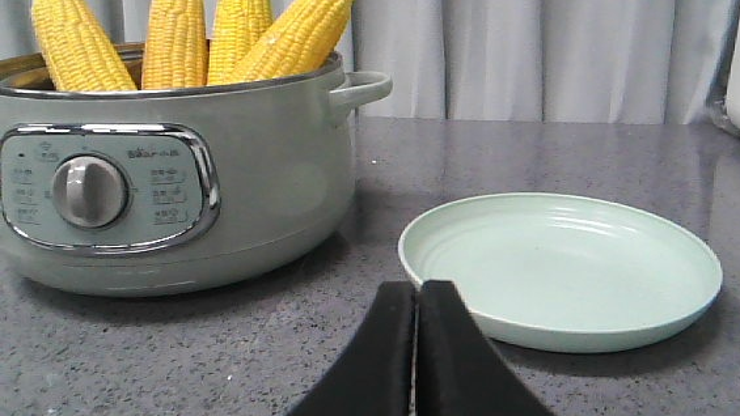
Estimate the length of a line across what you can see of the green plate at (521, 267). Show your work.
True span ≈ 18.5 cm
Opposite edges: (398, 250), (717, 295)
Span in pixels = √((717 − 398)² + (295 − 250)²) = 322 px
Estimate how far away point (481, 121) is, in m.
0.86
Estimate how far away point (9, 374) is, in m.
0.34
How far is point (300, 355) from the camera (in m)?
0.35
